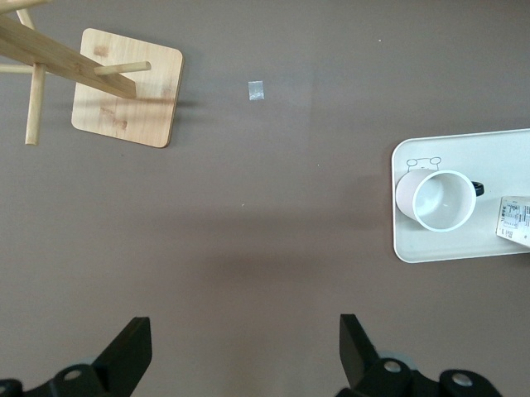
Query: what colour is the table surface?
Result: greyish brown
Query: In its own camera frame, must the tool tip rise or drop to point straight at the small pale scrap seen at (x=257, y=90)? Reply in plain English.
Result: Per the wrist feed, pointing the jaws at the small pale scrap seen at (x=257, y=90) needs a move up.
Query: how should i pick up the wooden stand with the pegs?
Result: grip the upright post and keep it steady
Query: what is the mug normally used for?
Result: it's used for drinking things like coffee or tea.
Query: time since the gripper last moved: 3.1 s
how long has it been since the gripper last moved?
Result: 3.1 s
